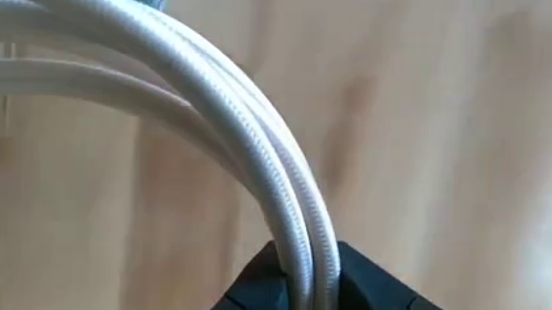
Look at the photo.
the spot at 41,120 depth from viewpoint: 154 millimetres
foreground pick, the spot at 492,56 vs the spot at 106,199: the spot at 106,199
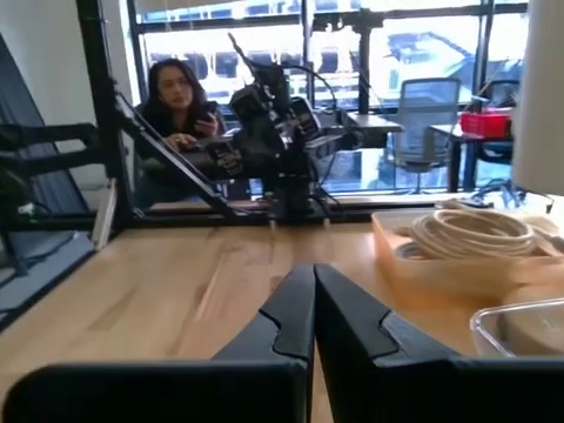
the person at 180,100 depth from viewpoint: 1668 millimetres
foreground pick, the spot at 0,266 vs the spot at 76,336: the spot at 76,336
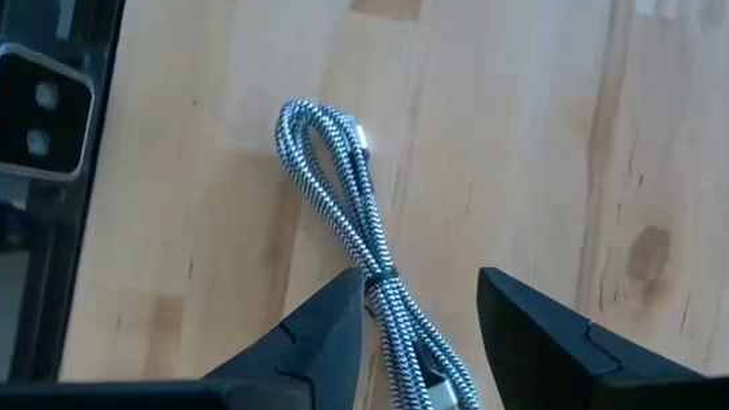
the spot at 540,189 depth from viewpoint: 189 millimetres
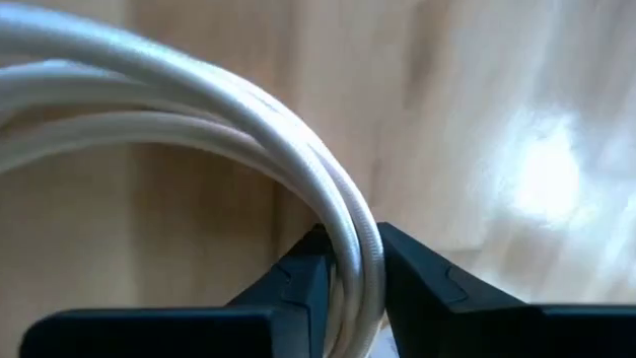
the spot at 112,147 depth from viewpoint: 82 millimetres
